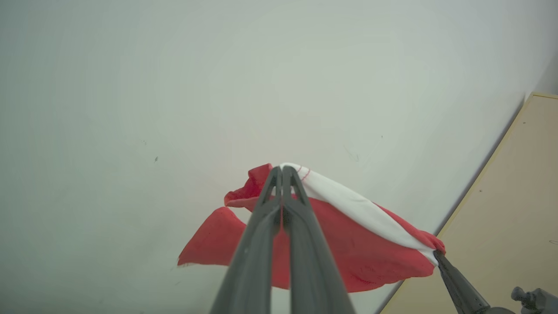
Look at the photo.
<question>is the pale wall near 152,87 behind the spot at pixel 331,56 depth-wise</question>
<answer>No</answer>
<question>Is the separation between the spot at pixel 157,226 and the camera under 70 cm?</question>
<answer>Yes</answer>
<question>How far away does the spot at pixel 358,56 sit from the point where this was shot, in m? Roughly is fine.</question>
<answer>About 0.43 m</answer>
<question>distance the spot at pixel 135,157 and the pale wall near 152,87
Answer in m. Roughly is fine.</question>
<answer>About 0.11 m</answer>
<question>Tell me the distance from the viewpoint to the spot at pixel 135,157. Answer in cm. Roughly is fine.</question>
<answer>About 33 cm</answer>
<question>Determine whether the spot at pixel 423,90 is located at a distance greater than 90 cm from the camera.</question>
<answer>No</answer>
